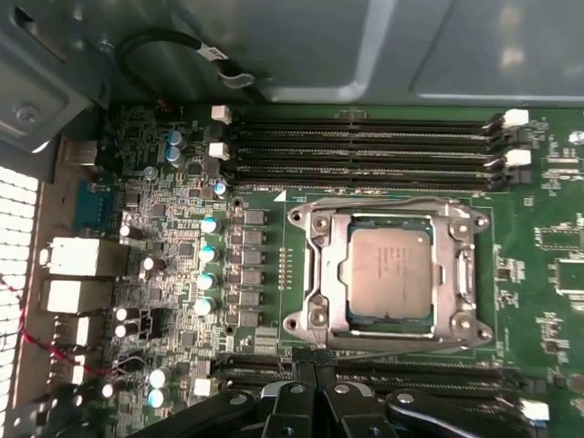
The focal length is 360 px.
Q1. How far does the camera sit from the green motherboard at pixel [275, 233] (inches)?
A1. ~7.5 in

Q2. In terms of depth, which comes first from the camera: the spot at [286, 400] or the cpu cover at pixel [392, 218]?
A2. the spot at [286, 400]

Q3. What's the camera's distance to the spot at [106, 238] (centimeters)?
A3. ~19.5 cm

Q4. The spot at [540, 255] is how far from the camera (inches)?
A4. ~7.1 in

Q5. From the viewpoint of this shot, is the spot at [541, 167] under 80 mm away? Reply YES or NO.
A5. NO

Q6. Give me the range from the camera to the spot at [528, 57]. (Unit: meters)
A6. ~0.154 m

